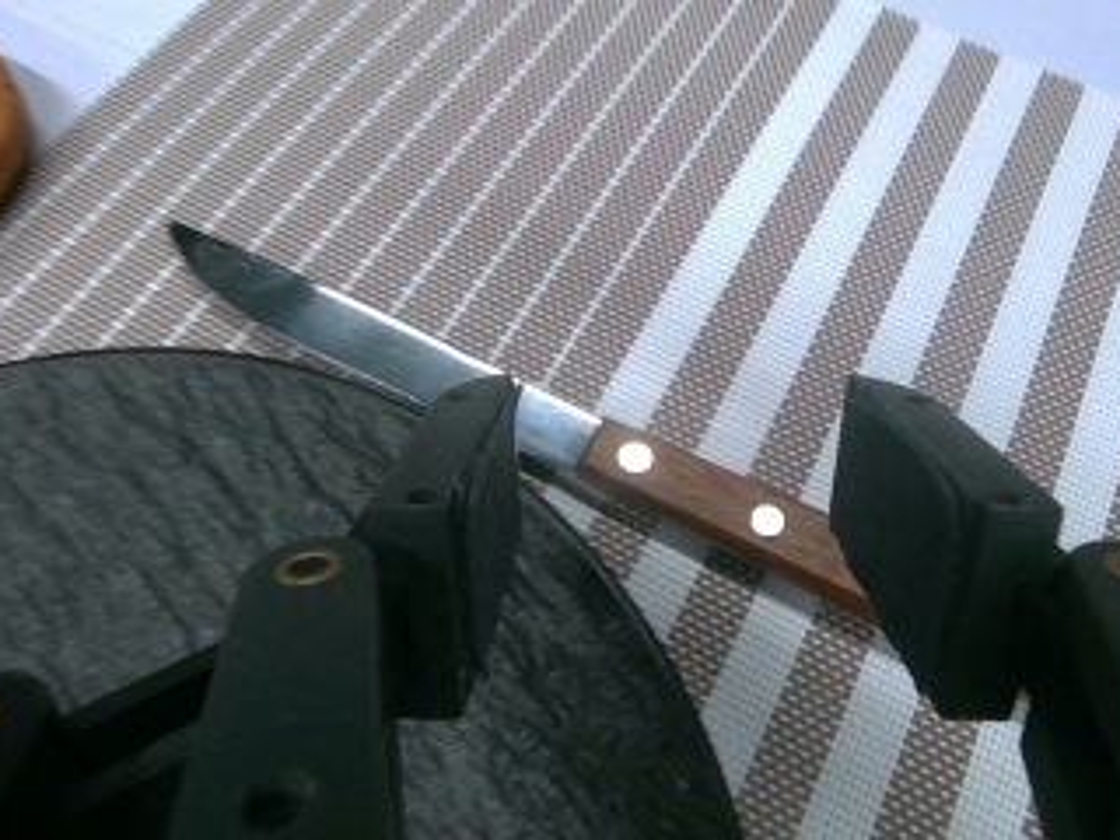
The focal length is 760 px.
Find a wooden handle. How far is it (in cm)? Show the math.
Pixel: (771, 530)
Opposite edges: (725, 549), (758, 483)
Apparent size = sqrt((758 - 725)**2 + (549 - 483)**2) = 74 px
Physical size ~ 1.4 cm
Depth = focal length * physical size / apparent size = 760 * 1.4 / 74 = 14.4 cm
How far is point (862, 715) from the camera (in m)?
0.138
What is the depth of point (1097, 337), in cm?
17.2
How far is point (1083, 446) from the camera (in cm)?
16.1
